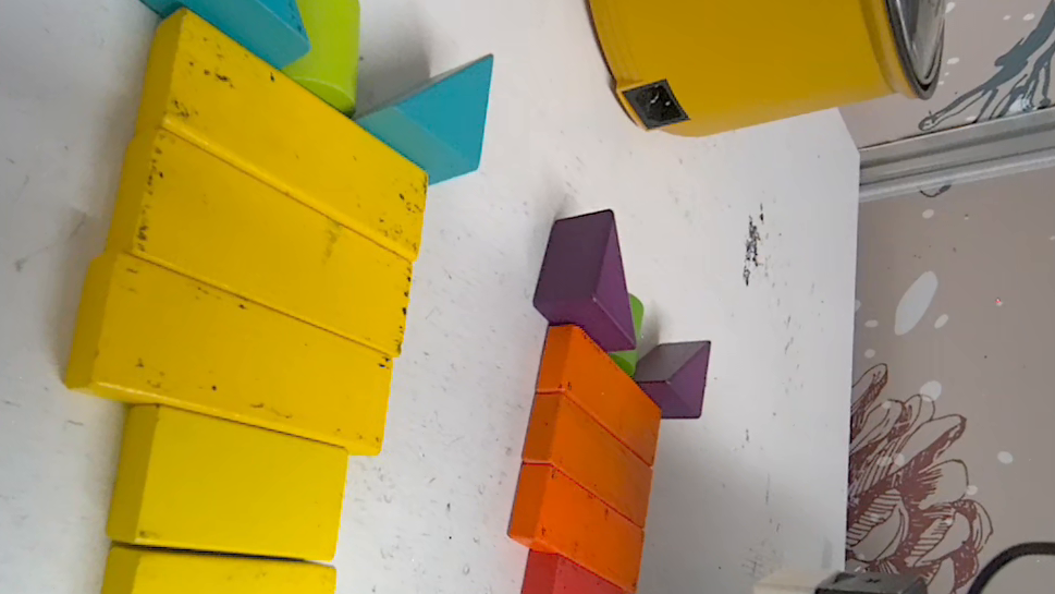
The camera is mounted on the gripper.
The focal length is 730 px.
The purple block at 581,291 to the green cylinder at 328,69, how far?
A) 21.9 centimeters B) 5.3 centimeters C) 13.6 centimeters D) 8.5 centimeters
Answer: C) 13.6 centimeters
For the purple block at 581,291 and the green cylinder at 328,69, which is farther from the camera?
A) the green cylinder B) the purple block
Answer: B) the purple block
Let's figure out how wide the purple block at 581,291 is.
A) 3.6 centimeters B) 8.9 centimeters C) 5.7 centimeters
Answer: A) 3.6 centimeters
